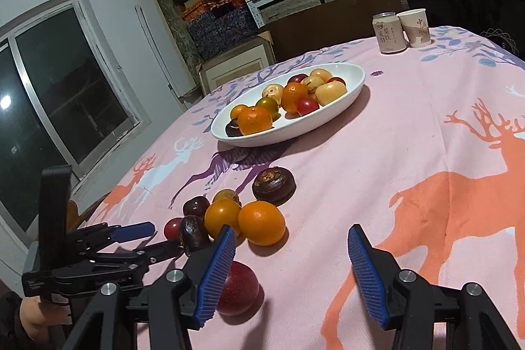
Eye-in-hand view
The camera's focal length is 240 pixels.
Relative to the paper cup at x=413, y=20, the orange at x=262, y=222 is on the left in the image.
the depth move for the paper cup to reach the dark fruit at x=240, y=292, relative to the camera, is closer
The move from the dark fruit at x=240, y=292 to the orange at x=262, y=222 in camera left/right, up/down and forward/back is 0.9 cm to the right, 3.6 cm up and 4.4 cm forward.
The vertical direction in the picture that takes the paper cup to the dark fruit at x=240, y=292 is down.
